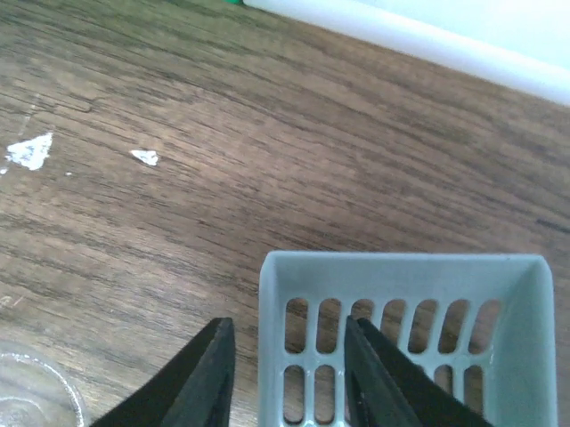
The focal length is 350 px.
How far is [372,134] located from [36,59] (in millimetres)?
132

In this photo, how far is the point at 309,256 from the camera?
0.106 metres

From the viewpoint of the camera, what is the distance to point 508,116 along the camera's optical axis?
137mm

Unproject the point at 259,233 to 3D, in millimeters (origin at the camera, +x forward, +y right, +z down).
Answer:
(128, -9, 7)

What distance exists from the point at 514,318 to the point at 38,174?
177mm

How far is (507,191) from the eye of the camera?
0.134 meters

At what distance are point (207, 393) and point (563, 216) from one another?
143mm

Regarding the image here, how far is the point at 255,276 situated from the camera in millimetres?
126

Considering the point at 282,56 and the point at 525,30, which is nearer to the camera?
the point at 525,30

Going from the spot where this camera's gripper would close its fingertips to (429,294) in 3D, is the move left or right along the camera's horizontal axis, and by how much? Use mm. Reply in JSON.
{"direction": "right", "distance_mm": 48}

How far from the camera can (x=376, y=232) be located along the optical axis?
0.130 metres

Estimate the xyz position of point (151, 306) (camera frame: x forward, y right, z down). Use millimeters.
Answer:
(124, -47, 33)

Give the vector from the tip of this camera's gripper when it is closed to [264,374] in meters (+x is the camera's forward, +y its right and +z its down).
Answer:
(0.022, -0.008, 0.021)

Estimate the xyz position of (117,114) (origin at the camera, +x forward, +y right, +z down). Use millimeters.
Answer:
(131, -63, -38)

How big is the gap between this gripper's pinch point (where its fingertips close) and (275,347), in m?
0.029

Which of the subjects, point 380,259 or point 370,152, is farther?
point 370,152

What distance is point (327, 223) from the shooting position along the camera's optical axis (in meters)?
0.130

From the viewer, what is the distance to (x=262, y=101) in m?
0.134

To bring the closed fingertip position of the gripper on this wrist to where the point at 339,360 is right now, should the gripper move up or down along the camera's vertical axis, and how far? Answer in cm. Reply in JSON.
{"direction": "down", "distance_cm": 1.8}

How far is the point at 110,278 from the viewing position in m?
0.125

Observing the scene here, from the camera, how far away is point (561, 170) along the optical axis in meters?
0.135

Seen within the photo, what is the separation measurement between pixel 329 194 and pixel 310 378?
67mm

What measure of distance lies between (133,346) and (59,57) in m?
0.113

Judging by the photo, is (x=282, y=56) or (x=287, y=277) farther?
(x=282, y=56)

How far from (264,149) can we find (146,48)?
62 mm
